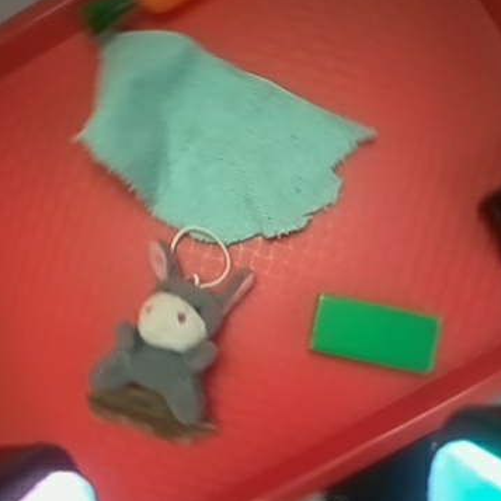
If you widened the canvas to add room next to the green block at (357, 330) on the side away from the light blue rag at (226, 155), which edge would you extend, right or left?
Right
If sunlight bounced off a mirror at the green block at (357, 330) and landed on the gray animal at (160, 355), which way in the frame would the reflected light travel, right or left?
Left
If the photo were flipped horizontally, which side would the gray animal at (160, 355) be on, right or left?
Right
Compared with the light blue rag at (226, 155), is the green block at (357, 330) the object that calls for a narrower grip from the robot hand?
Yes
